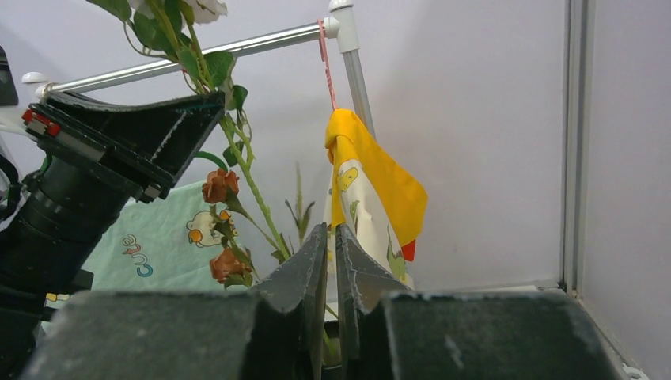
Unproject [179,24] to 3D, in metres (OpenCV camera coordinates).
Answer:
(-0.106, -0.115, 0.234)

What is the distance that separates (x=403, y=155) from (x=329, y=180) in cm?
15.9

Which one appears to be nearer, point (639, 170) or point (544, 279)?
point (639, 170)

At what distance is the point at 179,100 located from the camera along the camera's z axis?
0.256 m

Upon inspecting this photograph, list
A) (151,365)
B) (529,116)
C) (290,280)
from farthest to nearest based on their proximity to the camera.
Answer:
(529,116)
(290,280)
(151,365)

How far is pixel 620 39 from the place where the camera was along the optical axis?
46.5 centimetres

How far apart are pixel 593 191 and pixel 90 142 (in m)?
0.704

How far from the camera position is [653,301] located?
473 millimetres

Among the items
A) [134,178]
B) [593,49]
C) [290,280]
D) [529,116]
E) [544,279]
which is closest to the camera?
[290,280]

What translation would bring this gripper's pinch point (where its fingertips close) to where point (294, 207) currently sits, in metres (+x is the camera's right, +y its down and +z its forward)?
(-0.083, 0.017, 0.592)

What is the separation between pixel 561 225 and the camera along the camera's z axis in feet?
2.177

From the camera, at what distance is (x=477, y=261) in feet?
2.346

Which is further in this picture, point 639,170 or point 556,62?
point 556,62

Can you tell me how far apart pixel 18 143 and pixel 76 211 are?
0.770m

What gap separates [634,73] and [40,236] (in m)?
0.666

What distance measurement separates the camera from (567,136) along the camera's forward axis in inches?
23.55

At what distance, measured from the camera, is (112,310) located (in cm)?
3.3

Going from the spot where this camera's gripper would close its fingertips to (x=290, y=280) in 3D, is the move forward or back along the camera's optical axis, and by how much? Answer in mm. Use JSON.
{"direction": "back", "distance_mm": 65}

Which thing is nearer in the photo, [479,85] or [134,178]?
[134,178]

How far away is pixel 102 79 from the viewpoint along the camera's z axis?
48.8 cm

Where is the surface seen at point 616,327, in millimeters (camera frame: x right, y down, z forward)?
(474, 228, 568)

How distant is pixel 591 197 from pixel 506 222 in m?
0.145

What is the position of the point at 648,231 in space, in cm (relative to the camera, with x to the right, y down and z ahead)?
(42.8, 5.5, 46.1)

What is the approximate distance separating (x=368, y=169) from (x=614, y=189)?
1.344 feet

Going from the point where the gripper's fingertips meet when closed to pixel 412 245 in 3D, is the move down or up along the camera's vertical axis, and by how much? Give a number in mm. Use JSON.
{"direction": "down", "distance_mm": 57}

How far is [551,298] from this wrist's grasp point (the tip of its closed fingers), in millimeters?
118

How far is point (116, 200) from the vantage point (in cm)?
25.7
